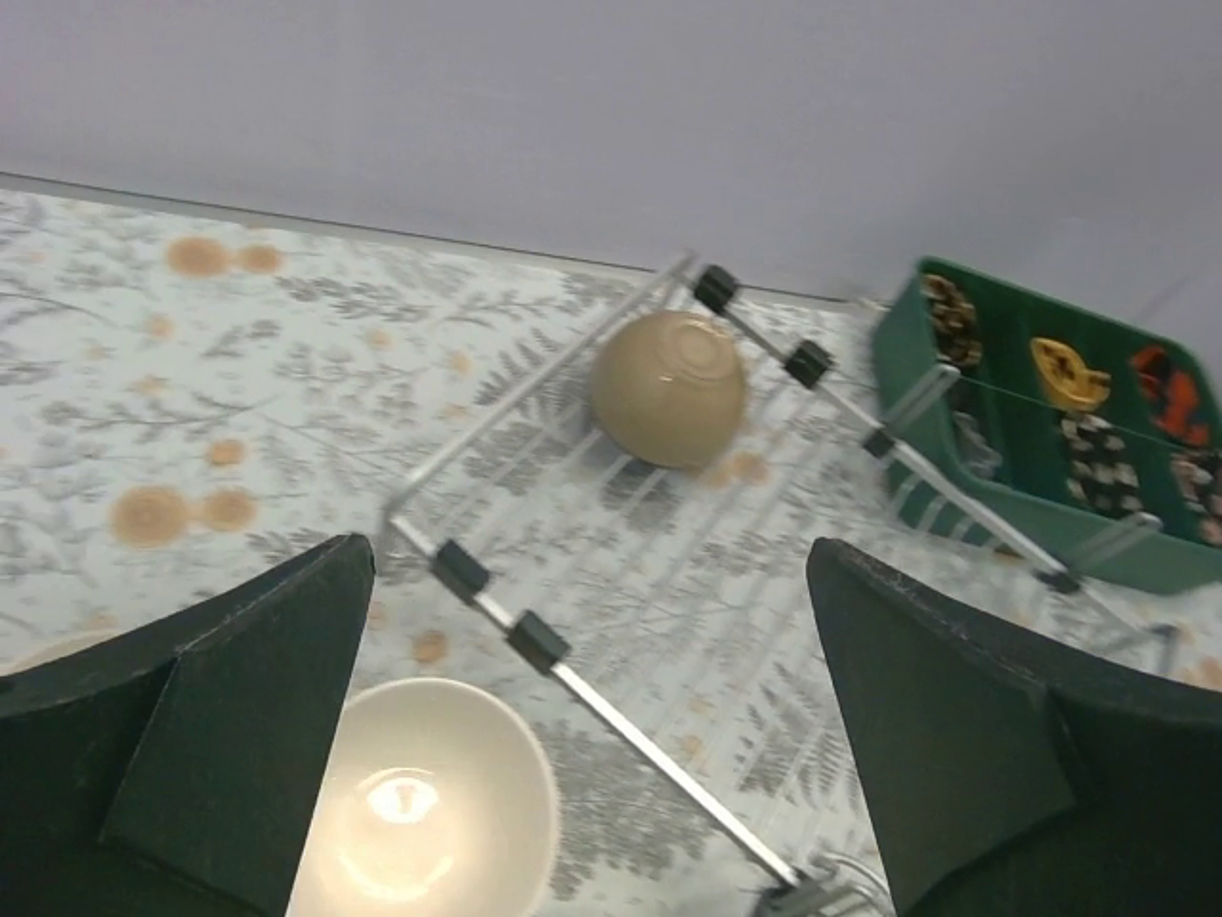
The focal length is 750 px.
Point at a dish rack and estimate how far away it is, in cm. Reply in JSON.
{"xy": [673, 600], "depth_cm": 49.0}
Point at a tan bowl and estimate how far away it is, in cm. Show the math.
Pixel: (669, 383)
Edge pixels: (592, 389), (747, 389)
Size in pixels = 747 - 592 = 155 px
Physical size ≈ 9.9 cm
Distance from the camera = focal length · physical size / size in pixels = 750 · 9.9 / 155 = 47.9 cm
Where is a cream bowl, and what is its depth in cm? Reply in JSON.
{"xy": [440, 803], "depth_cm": 35.4}
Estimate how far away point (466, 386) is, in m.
0.53
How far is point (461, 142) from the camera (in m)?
0.55
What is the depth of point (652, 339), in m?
0.46
